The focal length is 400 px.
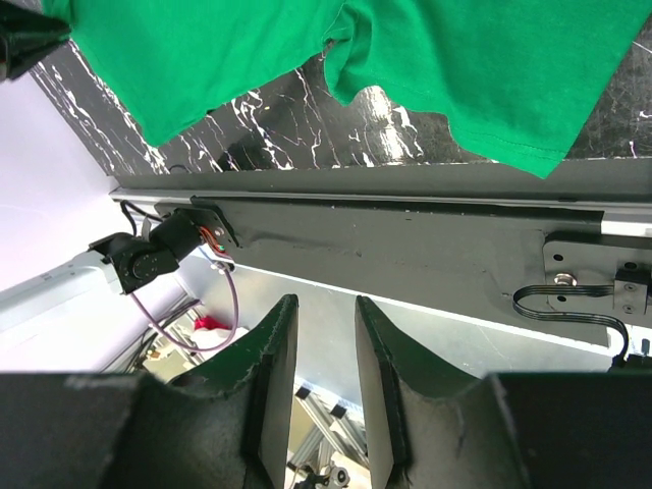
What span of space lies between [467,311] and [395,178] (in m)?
0.144

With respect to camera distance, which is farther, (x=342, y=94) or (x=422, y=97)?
(x=342, y=94)

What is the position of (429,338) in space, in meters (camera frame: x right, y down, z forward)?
(0.112, 0.101, 0.448)

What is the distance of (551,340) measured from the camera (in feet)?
1.104

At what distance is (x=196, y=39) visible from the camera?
13.85 inches

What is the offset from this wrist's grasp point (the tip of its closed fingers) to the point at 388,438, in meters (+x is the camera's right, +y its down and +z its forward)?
(0.011, 0.012, -0.084)

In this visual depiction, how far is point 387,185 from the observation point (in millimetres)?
345

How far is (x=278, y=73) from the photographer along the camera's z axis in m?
0.311

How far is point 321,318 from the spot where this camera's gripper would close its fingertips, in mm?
449

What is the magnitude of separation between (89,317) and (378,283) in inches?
26.84

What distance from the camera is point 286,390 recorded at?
10.4cm

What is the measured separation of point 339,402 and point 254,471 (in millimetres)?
785

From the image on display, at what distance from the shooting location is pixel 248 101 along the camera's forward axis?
37.2 cm

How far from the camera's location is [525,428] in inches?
1.23

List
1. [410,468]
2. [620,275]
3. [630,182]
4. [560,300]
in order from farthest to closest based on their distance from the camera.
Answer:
[560,300] → [620,275] → [630,182] → [410,468]

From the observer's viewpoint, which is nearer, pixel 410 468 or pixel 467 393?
pixel 467 393

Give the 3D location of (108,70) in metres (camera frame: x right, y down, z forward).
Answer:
(-0.273, -0.219, 0.486)

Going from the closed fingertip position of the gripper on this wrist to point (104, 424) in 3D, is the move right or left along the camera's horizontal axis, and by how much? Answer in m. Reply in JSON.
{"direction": "left", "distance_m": 0.016}

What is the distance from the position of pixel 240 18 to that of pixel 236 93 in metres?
0.066

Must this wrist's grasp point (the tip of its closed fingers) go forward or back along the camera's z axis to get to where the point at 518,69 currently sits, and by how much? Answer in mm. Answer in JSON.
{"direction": "forward", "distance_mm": 64}

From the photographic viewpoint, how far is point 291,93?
13.06 inches

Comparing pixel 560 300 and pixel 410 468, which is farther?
pixel 560 300

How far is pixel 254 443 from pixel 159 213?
69.7 cm

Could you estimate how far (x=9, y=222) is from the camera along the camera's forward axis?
70.7 cm

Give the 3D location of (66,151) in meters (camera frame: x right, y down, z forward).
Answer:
(-0.501, -0.186, 0.750)

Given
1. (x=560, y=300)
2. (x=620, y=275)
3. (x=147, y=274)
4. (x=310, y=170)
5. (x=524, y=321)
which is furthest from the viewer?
(x=147, y=274)
